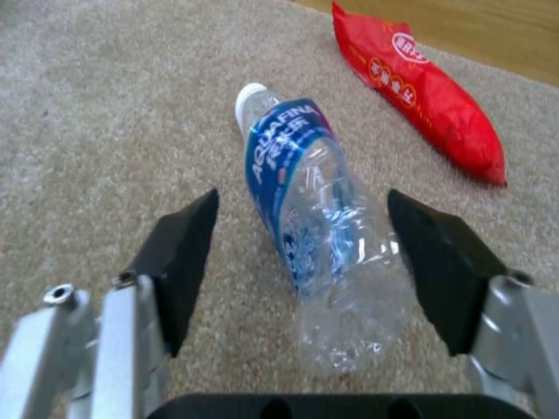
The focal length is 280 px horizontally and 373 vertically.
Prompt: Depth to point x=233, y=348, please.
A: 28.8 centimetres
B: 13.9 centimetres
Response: B

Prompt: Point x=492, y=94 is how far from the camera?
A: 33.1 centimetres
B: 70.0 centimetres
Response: A

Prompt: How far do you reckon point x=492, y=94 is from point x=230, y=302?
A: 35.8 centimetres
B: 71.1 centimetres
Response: A

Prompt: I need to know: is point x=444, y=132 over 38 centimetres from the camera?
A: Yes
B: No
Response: B

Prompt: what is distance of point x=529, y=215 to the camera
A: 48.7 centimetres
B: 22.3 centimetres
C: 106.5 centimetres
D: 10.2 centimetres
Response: B

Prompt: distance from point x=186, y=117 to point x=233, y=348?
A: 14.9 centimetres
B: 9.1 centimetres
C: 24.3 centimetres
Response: A

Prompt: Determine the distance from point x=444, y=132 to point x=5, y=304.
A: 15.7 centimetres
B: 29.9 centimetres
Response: B

